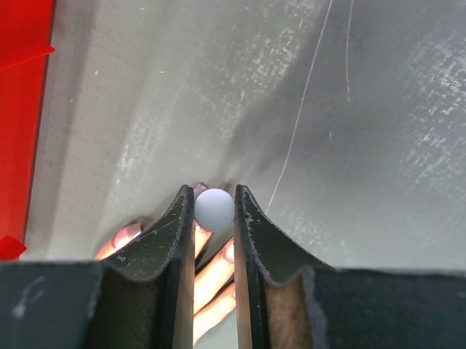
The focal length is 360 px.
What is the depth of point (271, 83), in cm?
15.0
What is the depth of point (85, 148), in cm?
21.1
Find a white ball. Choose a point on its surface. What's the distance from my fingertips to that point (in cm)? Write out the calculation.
Where the fingertips would meet: pixel (217, 192), depth: about 14.9 cm
White ball: pixel (213, 204), depth: about 12.9 cm
Forward = object depth - fingertip depth = 12.9 - 14.9 = -2.0 cm
Right of the fingertips: about -0.1 cm
Down from the fingertips: about 0.2 cm
Total distance = sqrt(forward^2 + right^2 + down^2) = sqrt((-2.0)^2 + (-0.1)^2 + 0.2^2) = 2.0 cm
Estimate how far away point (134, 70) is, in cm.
17.3
